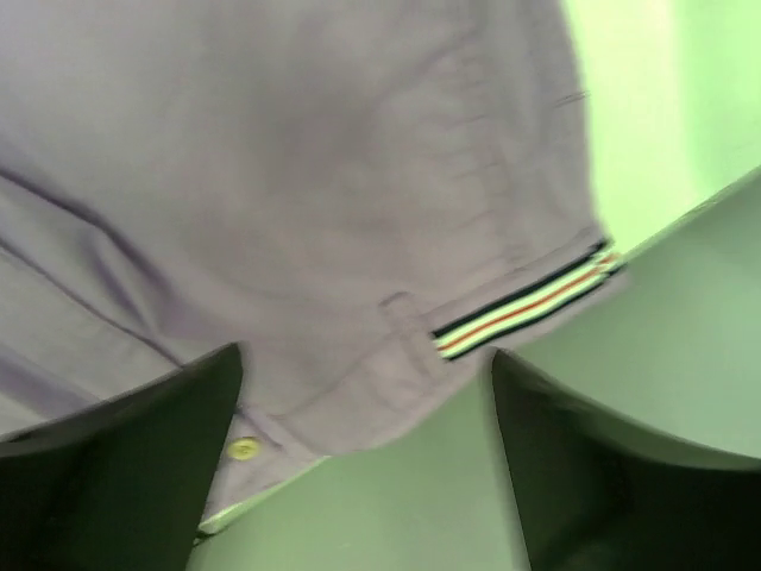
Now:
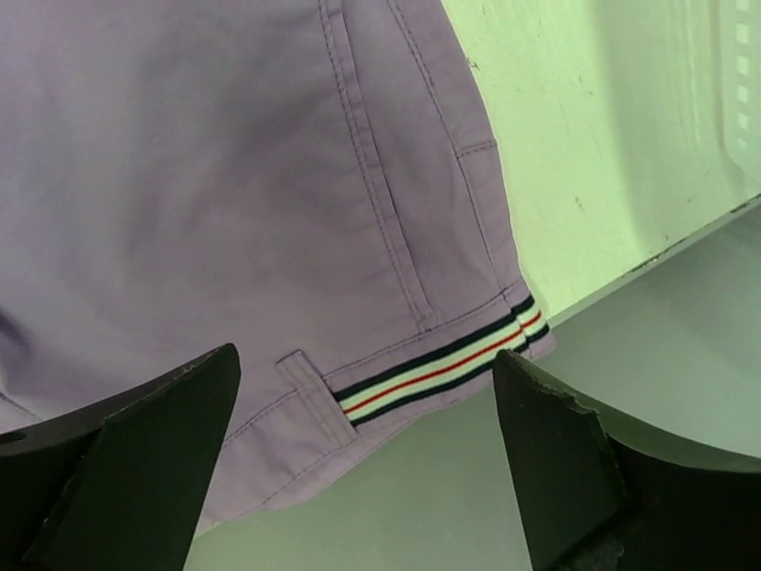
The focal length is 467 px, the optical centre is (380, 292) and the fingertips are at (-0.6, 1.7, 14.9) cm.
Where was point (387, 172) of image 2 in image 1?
[492, 123]
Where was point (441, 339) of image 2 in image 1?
[530, 276]
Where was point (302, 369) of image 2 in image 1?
[404, 310]
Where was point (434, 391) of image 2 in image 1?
[524, 326]
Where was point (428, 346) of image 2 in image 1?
[519, 283]
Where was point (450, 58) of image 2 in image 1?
[552, 17]
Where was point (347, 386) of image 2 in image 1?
[445, 323]
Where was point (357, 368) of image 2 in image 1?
[454, 306]
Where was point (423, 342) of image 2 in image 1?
[514, 279]
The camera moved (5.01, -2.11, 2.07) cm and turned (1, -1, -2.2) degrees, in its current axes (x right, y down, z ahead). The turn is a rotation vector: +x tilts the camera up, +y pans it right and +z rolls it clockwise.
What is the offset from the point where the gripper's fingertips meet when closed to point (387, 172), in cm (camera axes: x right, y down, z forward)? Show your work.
Same point in image 1: (492, 123)
Lens distortion: small
Corrected for the turn = (492, 123) rotated by (-1, 1, 2.2) degrees = (506, 136)
Shift in x = 506 - 387 = 119 px
Pixels from centre = 506 - 380 = 126 px
Depth = (focal length * move right - pixels from centre * move ahead) / shift = (467 * 5.01 - 126 * 2.07) / 119 = (2339.67 - 260.82) / 119 = 2078.85 / 119 = 17.5 cm
Right of the camera = (x - centre x) * depth / focal length = (387 - 380) * 17.5 / 467 = 0.3 cm
Down from the camera = (y - centre y) * depth / focal length = (172 - 292) * 17.5 / 467 = -4.5 cm
Offset = (right, down, depth) - fingertips = (0.3, -4.5, 17.5) - (-0.6, 1.7, 14.9) = (0.9, -6.2, 2.6) cm
Is that point where the fingertips would close? no
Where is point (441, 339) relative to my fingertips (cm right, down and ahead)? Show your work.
Same point in image 1: (530, 276)
Lens distortion: small
Corrected for the turn = (530, 276) rotated by (-1, 1, 2.2) degrees = (539, 290)
Shift in x = 539 - 441 = 98 px
Pixels from centre = 539 - 380 = 159 px
Depth = (focal length * move right - pixels from centre * move ahead) / shift = (467 * 5.01 - 159 * 2.07) / 98 = (2339.67 - 329.13) / 98 = 2010.54 / 98 = 20.5 cm
Right of the camera = (x - centre x) * depth / focal length = (441 - 380) * 20.5 / 467 = 2.7 cm
Down from the camera = (y - centre y) * depth / focal length = (339 - 292) * 20.5 / 467 = 2.1 cm
Offset = (right, down, depth) - fingertips = (2.7, 2.1, 20.5) - (-0.6, 1.7, 14.9) = (3.3, 0.4, 5.6) cm
Is that point where the fingertips would close? no
